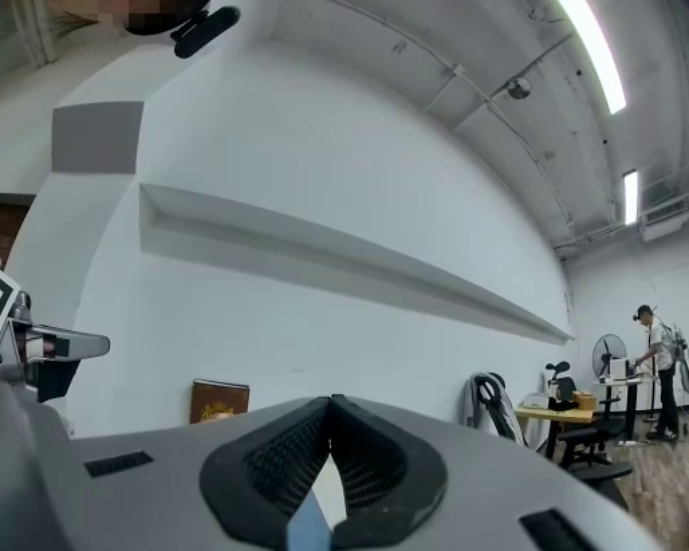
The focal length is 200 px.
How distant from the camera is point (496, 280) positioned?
1013 millimetres

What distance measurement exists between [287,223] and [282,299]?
0.241 metres

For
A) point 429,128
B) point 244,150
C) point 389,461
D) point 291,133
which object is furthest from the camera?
point 429,128

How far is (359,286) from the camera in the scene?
77.8 cm

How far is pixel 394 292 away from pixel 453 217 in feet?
1.701

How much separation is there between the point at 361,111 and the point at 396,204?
0.630m

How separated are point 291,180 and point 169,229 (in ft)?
1.419

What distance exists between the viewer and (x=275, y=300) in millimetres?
619

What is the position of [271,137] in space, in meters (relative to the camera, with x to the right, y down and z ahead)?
(-0.248, -0.492, 0.622)

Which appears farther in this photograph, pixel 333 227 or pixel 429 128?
pixel 429 128

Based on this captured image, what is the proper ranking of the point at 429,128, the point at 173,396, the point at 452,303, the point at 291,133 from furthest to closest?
1. the point at 429,128
2. the point at 452,303
3. the point at 291,133
4. the point at 173,396

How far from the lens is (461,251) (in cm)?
90.2

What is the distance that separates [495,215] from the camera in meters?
1.323

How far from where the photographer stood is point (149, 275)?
0.461m

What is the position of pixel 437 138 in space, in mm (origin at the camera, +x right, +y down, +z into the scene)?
(680, -999, 1284)

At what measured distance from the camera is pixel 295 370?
576 millimetres

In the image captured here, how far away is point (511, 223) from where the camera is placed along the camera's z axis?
1494 millimetres

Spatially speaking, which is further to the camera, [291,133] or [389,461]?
[291,133]

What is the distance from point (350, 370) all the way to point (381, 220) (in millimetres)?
538

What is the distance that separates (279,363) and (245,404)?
0.506 feet

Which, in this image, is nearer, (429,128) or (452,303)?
(452,303)

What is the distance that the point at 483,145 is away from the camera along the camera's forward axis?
1.624 metres

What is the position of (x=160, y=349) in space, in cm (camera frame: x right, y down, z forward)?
(-51.9, 19.8, 41.8)
